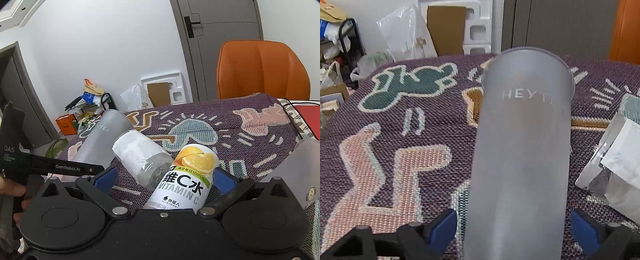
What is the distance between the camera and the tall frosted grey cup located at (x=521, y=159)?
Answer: 5.2 inches
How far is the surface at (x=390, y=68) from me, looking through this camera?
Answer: 13.2 inches
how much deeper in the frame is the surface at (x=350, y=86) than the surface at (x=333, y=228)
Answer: 46.2 inches
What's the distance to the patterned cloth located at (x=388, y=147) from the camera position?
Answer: 9.1 inches
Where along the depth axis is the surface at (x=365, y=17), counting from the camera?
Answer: 53.3 inches
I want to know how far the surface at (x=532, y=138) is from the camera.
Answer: 5.4 inches
